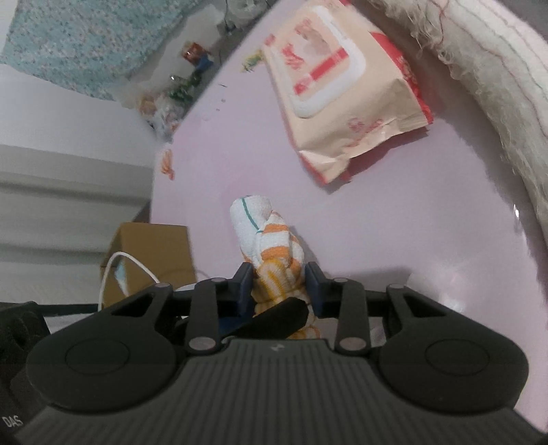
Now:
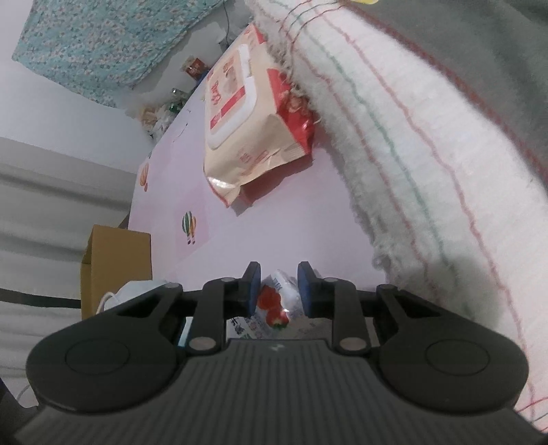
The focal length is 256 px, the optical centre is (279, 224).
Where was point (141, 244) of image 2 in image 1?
[176, 238]
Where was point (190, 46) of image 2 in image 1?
[186, 31]
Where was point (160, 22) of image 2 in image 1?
[154, 7]
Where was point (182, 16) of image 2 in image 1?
[177, 1]
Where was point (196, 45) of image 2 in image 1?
[192, 30]
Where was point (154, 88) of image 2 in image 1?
[152, 76]
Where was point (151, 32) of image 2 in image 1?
[145, 18]
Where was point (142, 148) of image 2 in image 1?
[144, 138]
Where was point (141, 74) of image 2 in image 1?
[137, 63]
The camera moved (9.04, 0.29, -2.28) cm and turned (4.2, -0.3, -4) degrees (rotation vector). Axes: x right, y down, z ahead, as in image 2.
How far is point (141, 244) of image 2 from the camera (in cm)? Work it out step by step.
Same point in image 1: (176, 238)
Lens distortion: too large to triangulate
Depth by eye ≈ 44.3 cm
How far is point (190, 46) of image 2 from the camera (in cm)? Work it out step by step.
Same point in image 1: (186, 31)
Lens distortion: too large to triangulate
Depth by eye ≈ 121.8 cm
